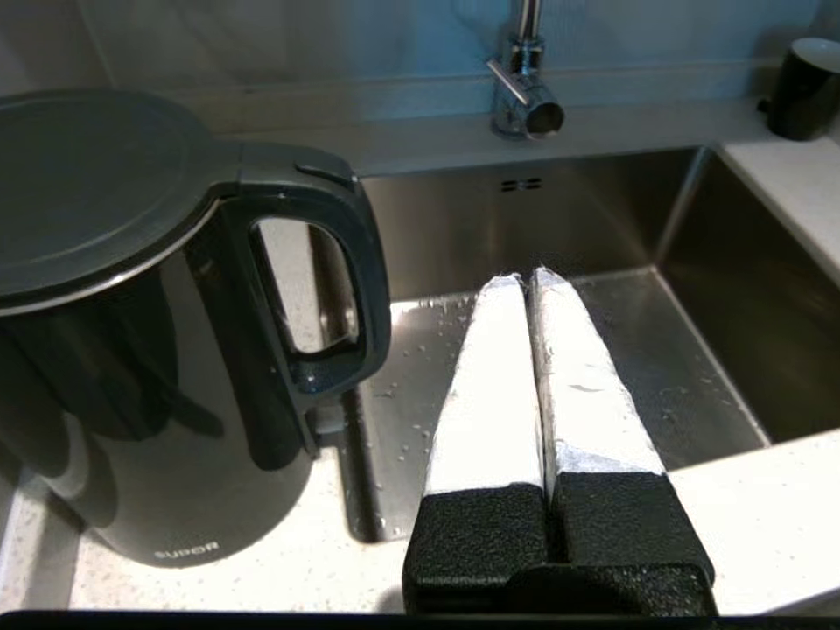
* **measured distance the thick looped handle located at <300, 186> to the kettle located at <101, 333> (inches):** 3.5
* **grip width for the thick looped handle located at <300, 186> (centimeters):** 6.4
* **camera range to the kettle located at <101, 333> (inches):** 7.8
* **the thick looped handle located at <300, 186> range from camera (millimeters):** 226
